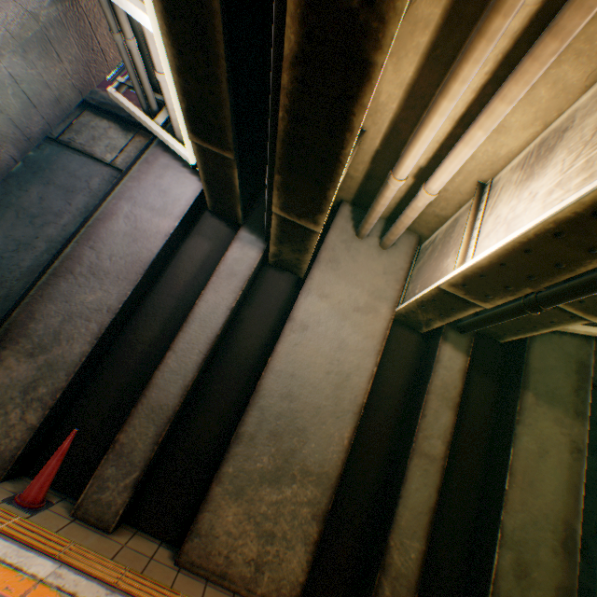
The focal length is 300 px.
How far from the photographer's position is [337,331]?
464 centimetres

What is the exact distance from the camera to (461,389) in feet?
15.1

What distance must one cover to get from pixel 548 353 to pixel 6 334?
8.19 metres

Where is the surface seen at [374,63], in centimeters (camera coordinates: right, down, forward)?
(47, -146, 185)

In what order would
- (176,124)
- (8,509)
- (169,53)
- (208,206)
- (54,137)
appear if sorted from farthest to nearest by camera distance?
(54,137) → (208,206) → (176,124) → (8,509) → (169,53)

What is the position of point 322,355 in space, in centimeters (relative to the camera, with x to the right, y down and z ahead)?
(36, 86, 450)

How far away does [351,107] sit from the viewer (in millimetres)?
2158

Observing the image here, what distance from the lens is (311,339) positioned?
455cm

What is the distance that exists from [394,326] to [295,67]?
410cm

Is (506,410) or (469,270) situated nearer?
(469,270)

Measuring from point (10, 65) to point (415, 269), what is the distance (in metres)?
6.66

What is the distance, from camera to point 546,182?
2.77 meters

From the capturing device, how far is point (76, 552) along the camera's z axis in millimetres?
2990

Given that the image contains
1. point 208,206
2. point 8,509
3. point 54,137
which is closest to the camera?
point 8,509

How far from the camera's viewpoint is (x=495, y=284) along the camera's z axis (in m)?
3.22

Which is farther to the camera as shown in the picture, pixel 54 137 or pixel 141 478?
pixel 54 137

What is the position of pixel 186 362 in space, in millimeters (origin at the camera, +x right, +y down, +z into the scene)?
(-1583, 900, 4203)

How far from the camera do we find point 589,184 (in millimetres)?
2051

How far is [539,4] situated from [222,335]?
4.86 m

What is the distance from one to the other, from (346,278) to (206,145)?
2.80m

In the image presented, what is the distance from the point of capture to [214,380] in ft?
14.9

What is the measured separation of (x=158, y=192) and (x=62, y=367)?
2.99 metres

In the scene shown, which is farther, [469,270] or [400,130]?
[400,130]
